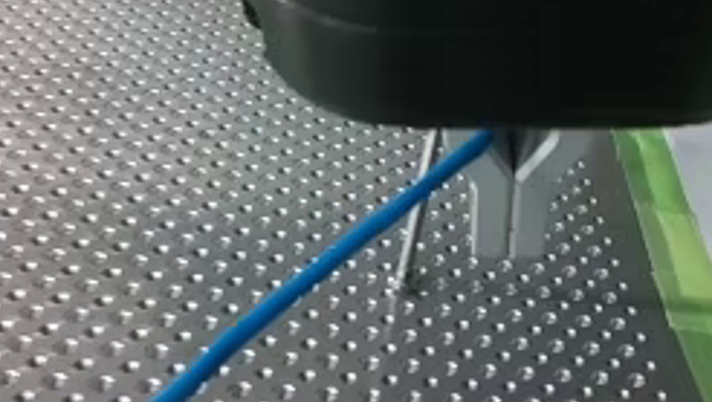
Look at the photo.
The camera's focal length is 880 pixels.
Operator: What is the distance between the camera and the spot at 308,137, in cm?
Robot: Roughly 57.9 centimetres.
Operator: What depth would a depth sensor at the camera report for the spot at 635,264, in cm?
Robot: It's about 51.9 centimetres away.
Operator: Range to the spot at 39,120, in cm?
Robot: Somewhere near 55.8 centimetres.
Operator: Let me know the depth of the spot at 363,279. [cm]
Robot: Around 48.3 centimetres.
